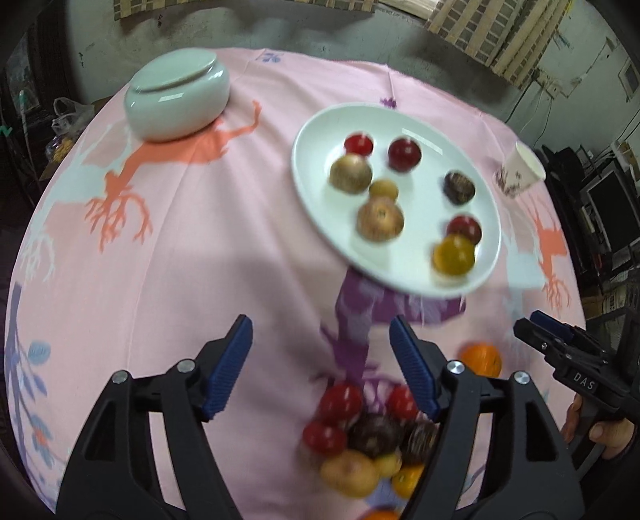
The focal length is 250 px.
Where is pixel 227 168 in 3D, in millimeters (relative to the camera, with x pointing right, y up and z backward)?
(-91, 85, -220)

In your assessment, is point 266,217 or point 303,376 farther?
point 266,217

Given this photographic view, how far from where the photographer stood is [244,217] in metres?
0.204

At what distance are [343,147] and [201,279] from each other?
0.675ft

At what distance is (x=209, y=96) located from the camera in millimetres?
211

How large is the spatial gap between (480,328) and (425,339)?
0.080 meters

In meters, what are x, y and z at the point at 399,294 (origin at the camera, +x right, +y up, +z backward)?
(0.071, -0.036, -0.210)

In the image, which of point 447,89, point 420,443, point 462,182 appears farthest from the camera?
point 447,89

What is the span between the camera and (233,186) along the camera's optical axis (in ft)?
0.702

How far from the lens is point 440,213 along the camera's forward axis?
0.851 ft

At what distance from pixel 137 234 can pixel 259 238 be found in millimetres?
119

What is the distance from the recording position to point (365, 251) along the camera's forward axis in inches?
8.37

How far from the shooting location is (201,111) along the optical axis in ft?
0.713

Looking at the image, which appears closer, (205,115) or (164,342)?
(164,342)

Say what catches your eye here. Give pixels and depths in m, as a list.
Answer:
- white oval plate (320, 192): 0.226 m
- paper cup (520, 168): 0.257 m
- pale lidded ceramic jar (178, 100): 0.187 m
- orange (481, 359): 0.171 m

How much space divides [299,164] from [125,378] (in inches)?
8.06

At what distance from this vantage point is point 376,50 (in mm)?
646

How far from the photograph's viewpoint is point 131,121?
0.189 m
